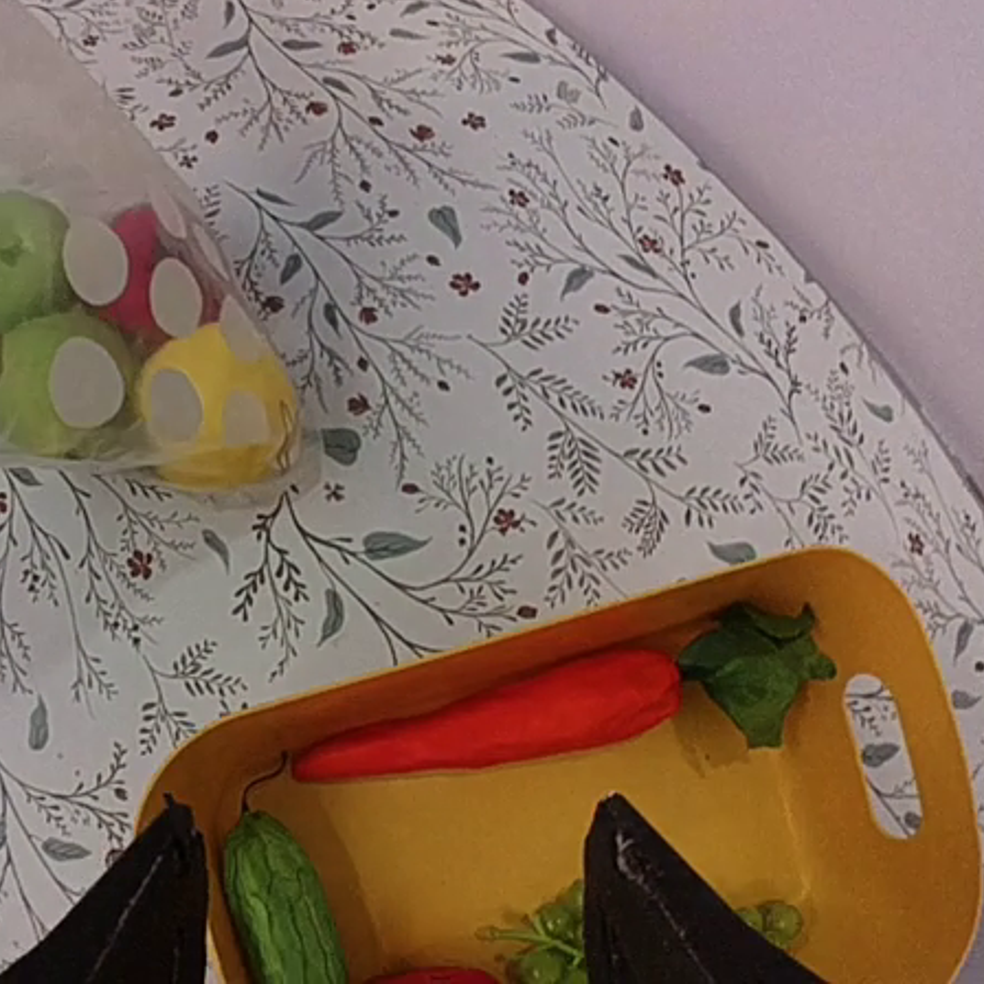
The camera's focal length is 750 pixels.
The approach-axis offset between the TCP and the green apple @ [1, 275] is 13.8 cm.
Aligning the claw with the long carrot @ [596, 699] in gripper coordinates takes 9.0 cm right and 13.5 cm down.
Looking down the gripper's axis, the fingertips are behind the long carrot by 16.3 cm.
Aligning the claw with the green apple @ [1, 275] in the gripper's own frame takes 11.3 cm left and 5.0 cm up.
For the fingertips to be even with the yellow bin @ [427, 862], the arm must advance 13.3 cm.
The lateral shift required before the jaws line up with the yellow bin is 1.9 cm right.
